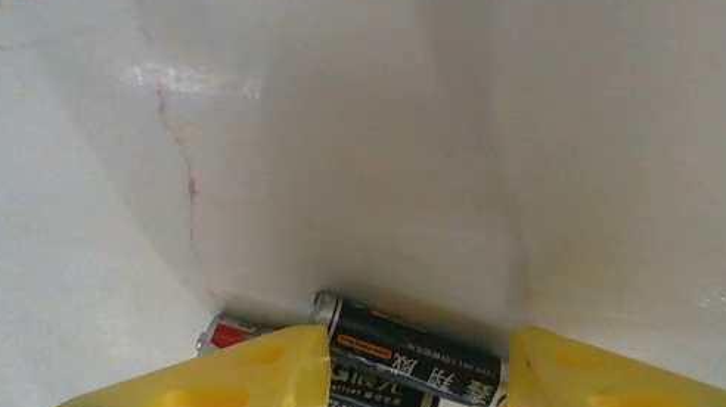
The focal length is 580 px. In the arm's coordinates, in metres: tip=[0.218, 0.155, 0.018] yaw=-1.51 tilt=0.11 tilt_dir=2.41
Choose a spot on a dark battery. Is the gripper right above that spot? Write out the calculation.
Dark battery: pixel (371, 338)
Where the gripper would land: (421, 340)
Error right in the picture: about -0.008 m
Error up in the picture: about 0.000 m
Picture right, in the arm's axes = (cos(yaw), sin(yaw)) = (cos(-1.51), sin(-1.51)) = (0.061, -0.998)
Picture up, in the arm's axes = (-sin(yaw), cos(yaw)) = (0.998, 0.061)
Move = error right * picture right + error up * picture up = -0.008 * (0.061, -0.998) + 0.000 * (0.998, 0.061) = (0.000, 0.008) m
New position = tip + move = (0.218, 0.155) + (0.000, 0.008) = (0.218, 0.163) m
Length of the move = sqrt(0.000^2 + 0.008^2) = 0.008 m
Lined up (within 0.02 m)? 0.008 < 0.02, so yes
